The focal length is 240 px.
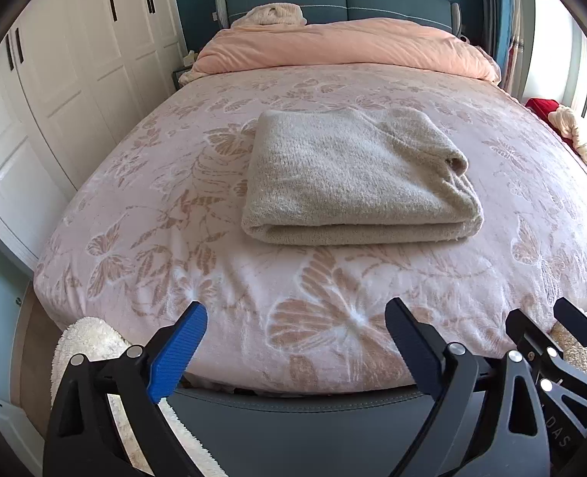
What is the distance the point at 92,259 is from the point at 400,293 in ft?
1.263

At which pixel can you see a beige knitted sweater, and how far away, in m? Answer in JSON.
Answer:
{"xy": [353, 177], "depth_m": 0.212}

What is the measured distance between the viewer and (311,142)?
234mm

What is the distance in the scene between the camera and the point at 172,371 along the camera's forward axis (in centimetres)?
7.1

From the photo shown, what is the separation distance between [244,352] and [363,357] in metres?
0.102

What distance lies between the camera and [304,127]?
25.6 centimetres

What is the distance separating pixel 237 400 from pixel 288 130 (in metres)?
0.293

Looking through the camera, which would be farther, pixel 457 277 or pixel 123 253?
pixel 123 253

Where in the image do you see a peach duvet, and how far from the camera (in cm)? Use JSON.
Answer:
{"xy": [341, 43], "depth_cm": 71.2}

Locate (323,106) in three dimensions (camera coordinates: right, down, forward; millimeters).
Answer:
(67, -292, 461)

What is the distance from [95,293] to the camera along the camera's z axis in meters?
0.211

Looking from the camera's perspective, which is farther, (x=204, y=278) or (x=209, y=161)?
(x=209, y=161)

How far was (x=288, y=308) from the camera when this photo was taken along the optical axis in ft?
0.655

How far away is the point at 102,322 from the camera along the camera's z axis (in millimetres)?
186

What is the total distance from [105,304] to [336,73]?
86.8cm

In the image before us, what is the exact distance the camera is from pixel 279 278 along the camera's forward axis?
21.5cm

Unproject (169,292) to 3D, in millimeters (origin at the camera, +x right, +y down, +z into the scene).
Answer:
(-126, 55, 212)

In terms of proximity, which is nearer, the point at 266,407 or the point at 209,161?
the point at 266,407

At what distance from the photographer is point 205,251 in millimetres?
239
